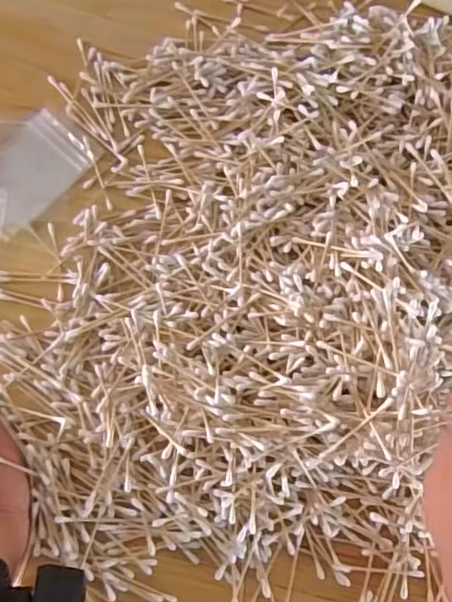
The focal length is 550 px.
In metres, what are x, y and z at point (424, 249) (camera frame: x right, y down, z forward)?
(0.172, -0.044, 0.490)

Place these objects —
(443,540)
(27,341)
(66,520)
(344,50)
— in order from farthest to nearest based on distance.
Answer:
(344,50) > (27,341) > (66,520) > (443,540)

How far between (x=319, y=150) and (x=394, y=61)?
0.363 feet

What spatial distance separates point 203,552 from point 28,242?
303mm

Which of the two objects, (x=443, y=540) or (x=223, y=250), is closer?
(x=443, y=540)

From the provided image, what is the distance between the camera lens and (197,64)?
0.522m

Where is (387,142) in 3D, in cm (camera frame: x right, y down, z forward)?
(14.9, -14.5, 52.8)

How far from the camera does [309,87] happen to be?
1.661 ft

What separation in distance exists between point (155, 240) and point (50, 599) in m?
0.291

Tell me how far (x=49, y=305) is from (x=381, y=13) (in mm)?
405

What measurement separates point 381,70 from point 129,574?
48.6 centimetres

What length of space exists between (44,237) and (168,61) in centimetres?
19.8

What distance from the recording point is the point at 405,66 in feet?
1.720

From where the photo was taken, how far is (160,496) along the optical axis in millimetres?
422

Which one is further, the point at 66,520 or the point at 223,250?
the point at 223,250

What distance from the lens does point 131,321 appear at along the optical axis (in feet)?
1.458

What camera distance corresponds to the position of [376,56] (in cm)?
52.4

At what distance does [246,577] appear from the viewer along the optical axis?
1.388 ft

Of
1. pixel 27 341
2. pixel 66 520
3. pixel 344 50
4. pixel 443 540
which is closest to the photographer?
pixel 443 540

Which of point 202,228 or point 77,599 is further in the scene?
point 202,228

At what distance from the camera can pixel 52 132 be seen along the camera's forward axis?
51.7 cm

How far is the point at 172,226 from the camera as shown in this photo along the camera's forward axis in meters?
0.497

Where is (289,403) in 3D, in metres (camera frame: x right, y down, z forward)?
(0.047, 0.077, 0.410)
